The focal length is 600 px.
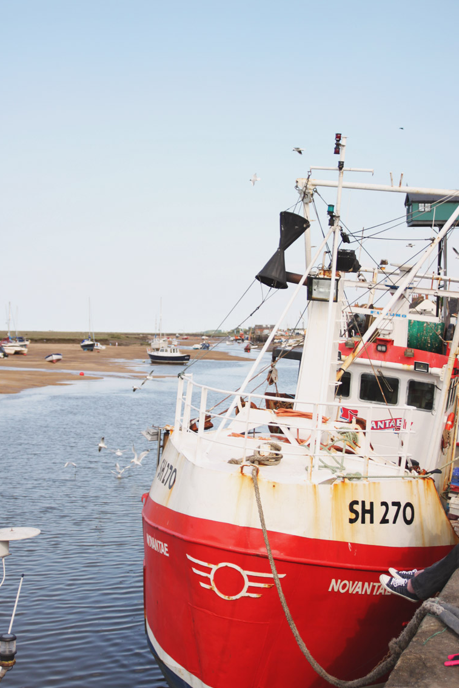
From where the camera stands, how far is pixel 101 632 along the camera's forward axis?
32.9ft

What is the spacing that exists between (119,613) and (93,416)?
2502 centimetres

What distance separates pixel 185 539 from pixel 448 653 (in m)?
3.11

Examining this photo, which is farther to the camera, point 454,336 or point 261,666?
point 454,336

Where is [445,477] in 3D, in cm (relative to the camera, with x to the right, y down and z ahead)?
(399, 248, 1120)

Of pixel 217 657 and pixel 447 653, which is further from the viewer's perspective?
pixel 217 657

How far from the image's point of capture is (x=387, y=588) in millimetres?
7323

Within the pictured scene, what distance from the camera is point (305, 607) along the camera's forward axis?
712 cm

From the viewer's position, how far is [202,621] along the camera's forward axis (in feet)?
23.7

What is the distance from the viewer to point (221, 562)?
701cm

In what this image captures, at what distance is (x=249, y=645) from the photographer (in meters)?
7.12

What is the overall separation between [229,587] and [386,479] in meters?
2.45

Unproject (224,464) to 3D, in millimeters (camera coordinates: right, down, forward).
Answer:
(-63, 1569, 7893)

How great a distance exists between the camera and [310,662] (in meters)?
6.84

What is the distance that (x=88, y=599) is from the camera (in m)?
11.1

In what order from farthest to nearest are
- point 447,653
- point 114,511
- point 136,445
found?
point 136,445 → point 114,511 → point 447,653

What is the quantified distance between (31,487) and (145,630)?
9.05 meters

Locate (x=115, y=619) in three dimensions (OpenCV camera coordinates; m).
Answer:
(-1.98, 4.80, 10.50)

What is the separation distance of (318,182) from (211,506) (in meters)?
6.14

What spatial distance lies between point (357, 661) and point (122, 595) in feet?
17.3

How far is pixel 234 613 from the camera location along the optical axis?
7.02 meters

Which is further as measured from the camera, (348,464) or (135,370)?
(135,370)

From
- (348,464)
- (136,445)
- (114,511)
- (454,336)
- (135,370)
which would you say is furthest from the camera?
(135,370)
